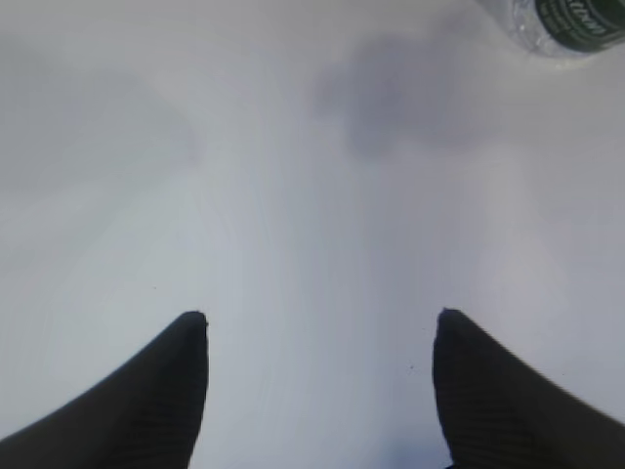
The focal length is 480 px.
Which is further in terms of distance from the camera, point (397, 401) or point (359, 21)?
point (397, 401)

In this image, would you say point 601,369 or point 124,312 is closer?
point 124,312

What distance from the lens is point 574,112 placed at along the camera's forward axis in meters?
0.271

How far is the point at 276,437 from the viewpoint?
0.278m

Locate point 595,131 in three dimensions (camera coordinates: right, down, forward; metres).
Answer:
(0.159, -0.049, 0.273)

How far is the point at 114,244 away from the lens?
0.851 feet

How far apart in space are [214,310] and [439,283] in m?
0.128

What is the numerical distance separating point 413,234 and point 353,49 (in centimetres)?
10.6

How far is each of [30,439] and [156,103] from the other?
0.693 ft

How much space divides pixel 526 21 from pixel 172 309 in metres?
0.242

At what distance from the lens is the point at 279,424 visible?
0.908ft

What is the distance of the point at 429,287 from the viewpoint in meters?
0.275

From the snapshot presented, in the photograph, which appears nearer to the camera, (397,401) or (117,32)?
(117,32)

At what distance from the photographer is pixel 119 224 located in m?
0.258

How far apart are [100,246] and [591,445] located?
24.6 cm

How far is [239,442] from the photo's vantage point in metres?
0.276

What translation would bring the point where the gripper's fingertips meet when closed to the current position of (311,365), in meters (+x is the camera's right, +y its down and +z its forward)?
(-0.003, 0.052, 0.154)

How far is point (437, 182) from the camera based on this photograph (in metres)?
0.269

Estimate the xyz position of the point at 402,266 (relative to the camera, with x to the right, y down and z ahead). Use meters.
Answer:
(0.051, 0.027, 0.272)

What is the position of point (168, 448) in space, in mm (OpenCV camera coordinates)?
(-27, 44, 92)

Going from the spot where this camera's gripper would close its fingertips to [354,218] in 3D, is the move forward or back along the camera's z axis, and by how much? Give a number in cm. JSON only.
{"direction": "forward", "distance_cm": 14.7}

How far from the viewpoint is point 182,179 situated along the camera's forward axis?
258 millimetres

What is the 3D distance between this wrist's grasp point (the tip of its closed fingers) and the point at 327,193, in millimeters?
152

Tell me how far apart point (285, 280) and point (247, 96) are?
103 mm

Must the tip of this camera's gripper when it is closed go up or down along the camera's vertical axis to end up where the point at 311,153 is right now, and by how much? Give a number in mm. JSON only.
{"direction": "up", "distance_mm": 67}
